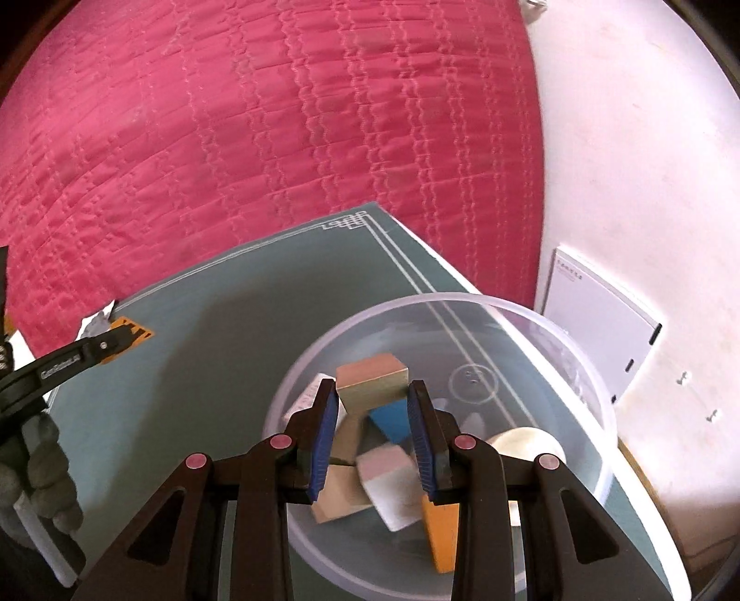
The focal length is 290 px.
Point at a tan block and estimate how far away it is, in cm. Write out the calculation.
Pixel: (371, 383)
Edge pixels: (338, 393), (407, 373)
Apparent size = sqrt((407 - 338)**2 + (393 - 373)**2) = 72 px
True size ~ 2.9 cm
Depth = focal length * true size / apparent size = 290 * 2.9 / 72 = 11.7 cm
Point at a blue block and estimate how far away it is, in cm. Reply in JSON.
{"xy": [391, 418], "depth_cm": 17.0}
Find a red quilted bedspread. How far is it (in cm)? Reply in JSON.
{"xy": [165, 134], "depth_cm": 34.8}
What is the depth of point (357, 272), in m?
0.35
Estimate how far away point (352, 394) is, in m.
0.11
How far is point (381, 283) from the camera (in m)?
0.33
